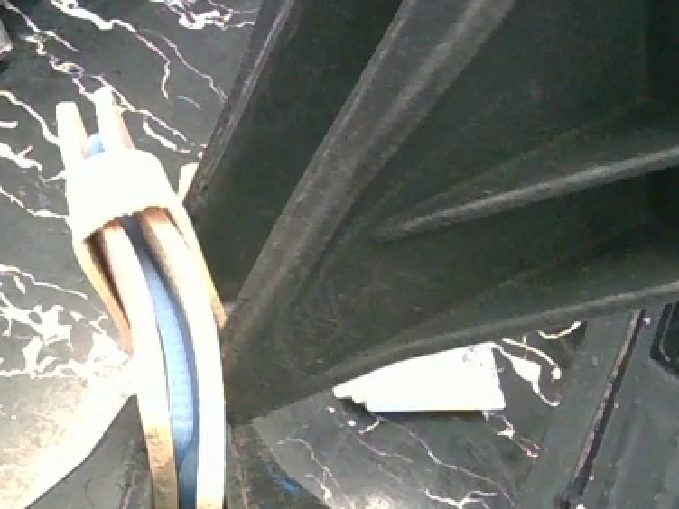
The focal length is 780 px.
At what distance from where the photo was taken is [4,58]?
49.1cm

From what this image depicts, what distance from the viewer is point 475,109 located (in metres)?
0.113

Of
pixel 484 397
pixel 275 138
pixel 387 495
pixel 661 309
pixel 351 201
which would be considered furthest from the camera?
pixel 661 309

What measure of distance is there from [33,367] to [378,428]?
19.6cm

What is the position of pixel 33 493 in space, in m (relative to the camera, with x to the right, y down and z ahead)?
(-0.152, 0.120, 0.364)

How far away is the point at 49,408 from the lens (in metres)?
0.388

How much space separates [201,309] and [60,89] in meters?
0.428

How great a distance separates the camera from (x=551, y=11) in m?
0.110

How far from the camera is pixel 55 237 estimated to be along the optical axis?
43.9 centimetres

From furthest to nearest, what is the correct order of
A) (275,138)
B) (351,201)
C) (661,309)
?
(661,309)
(275,138)
(351,201)

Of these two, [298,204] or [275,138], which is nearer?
[298,204]

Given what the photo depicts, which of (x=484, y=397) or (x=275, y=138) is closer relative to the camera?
(x=275, y=138)

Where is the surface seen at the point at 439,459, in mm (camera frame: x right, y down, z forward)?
(56, 117, 452)

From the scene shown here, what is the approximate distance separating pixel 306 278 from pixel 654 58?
57mm

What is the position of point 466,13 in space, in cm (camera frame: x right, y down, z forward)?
(1.4, -2.8, 9.9)

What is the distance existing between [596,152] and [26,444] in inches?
13.43

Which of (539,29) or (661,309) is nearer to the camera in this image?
(539,29)

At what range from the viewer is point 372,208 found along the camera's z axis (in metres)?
0.114

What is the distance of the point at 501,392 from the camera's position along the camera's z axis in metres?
0.475

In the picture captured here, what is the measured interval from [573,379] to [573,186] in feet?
1.381

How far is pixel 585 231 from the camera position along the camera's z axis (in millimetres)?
131

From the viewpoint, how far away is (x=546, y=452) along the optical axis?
1.578ft

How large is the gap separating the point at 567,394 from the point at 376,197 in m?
0.425
